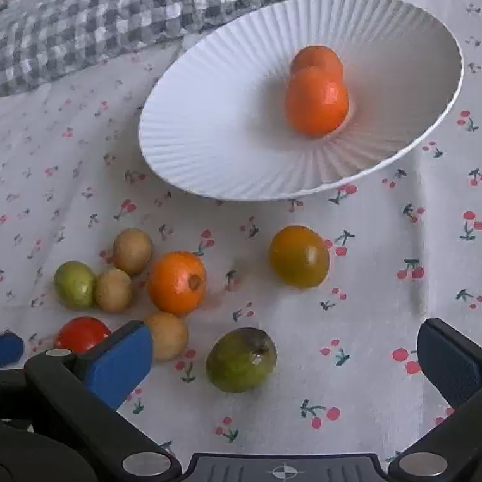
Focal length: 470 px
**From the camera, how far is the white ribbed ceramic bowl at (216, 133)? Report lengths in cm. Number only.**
30.8

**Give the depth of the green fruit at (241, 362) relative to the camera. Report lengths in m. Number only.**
0.192

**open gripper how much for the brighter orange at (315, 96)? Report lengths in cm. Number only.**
3.9

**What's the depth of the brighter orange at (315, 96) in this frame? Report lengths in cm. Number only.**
27.0

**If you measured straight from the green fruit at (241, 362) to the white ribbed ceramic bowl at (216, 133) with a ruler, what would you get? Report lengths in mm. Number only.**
166

